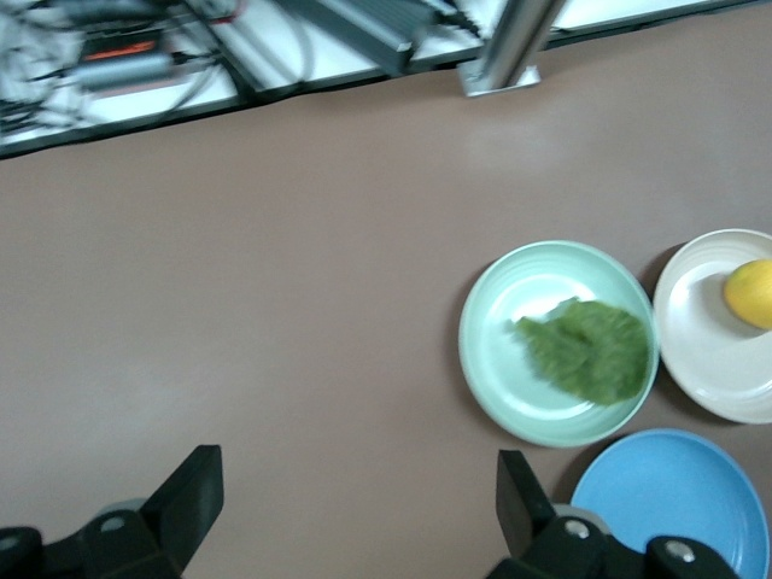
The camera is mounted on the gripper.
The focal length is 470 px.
Input: Swinging the camera right or left: which one points it more away from the lemon at pixel 749,284?
A) right
B) left
Output: B) left
Input: If this picture were projected onto a screen, which side would the lemon at pixel 749,284 be on for the audience in front: left or right?
A) right
B) left
Output: A) right
